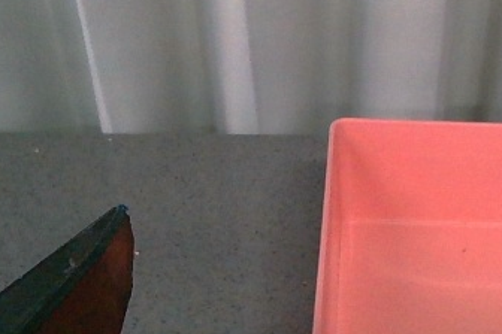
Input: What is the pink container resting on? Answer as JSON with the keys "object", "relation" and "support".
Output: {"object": "pink container", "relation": "on", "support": "grey speckled surface"}
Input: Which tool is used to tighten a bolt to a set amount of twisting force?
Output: A torque wrench
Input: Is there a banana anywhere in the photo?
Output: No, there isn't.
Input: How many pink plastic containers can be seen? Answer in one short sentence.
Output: There is one pink plastic container.
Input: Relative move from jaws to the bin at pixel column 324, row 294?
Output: 0.01 meters to the left / 0.21 meters down / 0.17 meters forward
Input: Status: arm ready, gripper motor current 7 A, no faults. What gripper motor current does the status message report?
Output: 7 A
